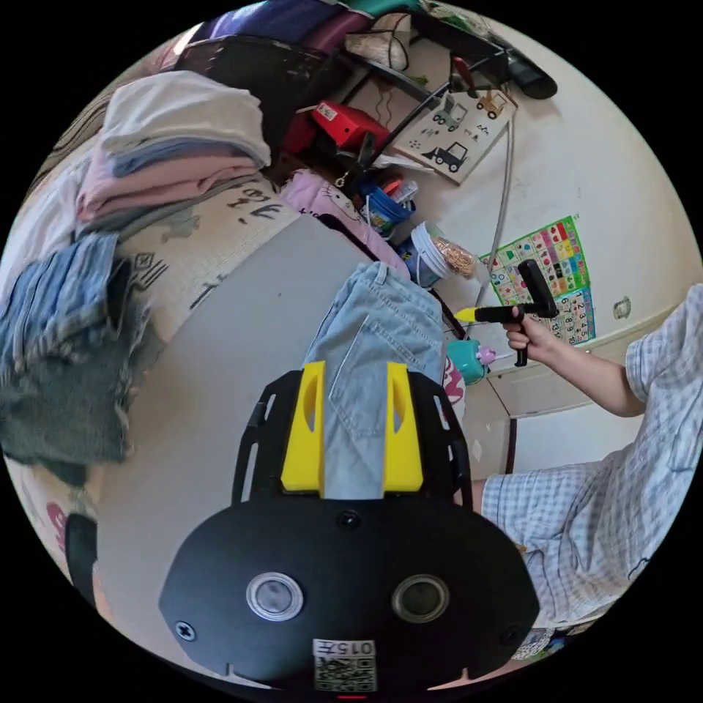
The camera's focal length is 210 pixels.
**Question:** How far does the camera sit from the spot at (x=227, y=350)?
[A] 9.9 cm
[B] 25.6 cm
[C] 15.9 cm
[D] 41.1 cm
**Answer:** B

**Question:** Tell me the distance between the camera and the spot at (x=358, y=270).
[A] 72.0 cm
[B] 40.6 cm
[C] 22.9 cm
**Answer:** B

**Question:** Find the distance between the spot at (x=367, y=433) and the camera.
[A] 113.2 cm
[B] 31.4 cm
[C] 214.9 cm
[D] 59.7 cm
**Answer:** B

**Question:** i need the depth for the spot at (x=183, y=290)
[A] 23.4 cm
[B] 12.0 cm
**Answer:** A

**Question:** What is the depth value of the spot at (x=210, y=321)?
[A] 25.0 cm
[B] 45.6 cm
**Answer:** A

**Question:** From the camera, how far is the spot at (x=266, y=288)?
[A] 30.9 cm
[B] 14.7 cm
**Answer:** A

**Question:** Find the distance between the spot at (x=355, y=469) and the camera.
[A] 17.0 cm
[B] 29.0 cm
**Answer:** B

**Question:** Could you tell me how far apart the spot at (x=358, y=270) and the spot at (x=367, y=433) really are?
[A] 31.6 cm
[B] 44.6 cm
**Answer:** A

